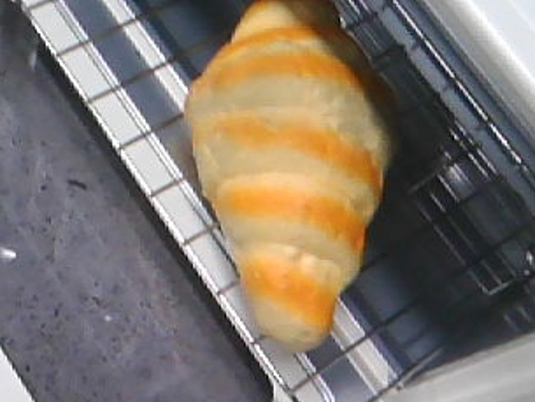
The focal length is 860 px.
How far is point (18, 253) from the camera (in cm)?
38.3
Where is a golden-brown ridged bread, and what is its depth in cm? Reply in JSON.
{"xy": [292, 143], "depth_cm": 30.2}
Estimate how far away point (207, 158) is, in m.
0.317
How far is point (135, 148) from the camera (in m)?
0.372
